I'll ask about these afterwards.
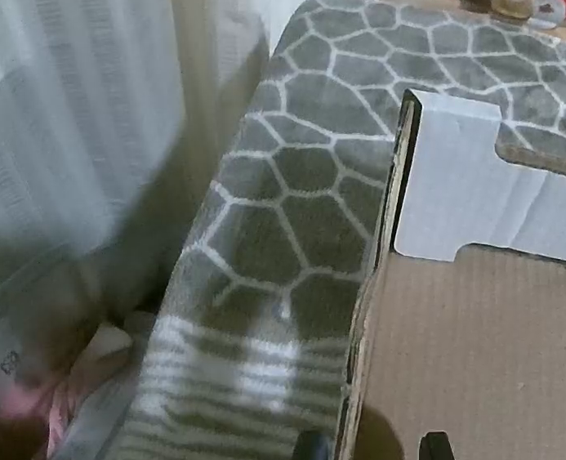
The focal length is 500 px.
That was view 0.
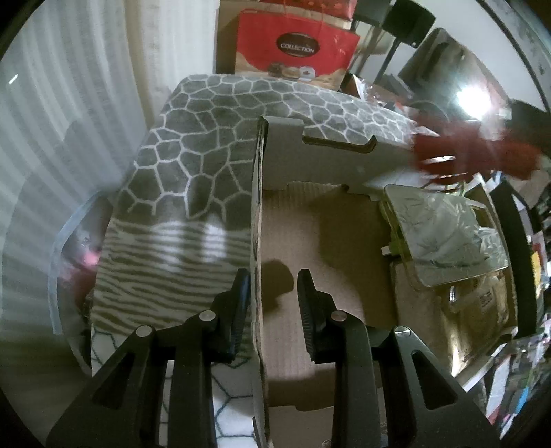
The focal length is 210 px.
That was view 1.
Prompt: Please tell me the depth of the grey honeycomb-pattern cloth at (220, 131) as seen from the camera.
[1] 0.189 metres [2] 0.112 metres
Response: [1]

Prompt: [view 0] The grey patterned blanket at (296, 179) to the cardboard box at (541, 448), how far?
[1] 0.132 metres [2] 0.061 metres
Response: [1]

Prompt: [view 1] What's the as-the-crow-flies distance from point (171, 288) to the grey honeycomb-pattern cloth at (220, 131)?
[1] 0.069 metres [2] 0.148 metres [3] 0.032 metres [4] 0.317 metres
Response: [2]

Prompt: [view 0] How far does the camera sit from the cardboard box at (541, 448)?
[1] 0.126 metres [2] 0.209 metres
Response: [1]

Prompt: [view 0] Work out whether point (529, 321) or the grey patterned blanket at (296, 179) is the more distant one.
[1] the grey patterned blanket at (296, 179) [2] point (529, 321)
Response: [1]

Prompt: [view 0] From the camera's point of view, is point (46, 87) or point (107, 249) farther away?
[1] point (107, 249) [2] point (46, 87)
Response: [1]

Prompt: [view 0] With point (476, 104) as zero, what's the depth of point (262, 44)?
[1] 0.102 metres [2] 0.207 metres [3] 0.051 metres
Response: [2]

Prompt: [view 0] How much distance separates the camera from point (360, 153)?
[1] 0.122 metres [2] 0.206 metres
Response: [2]

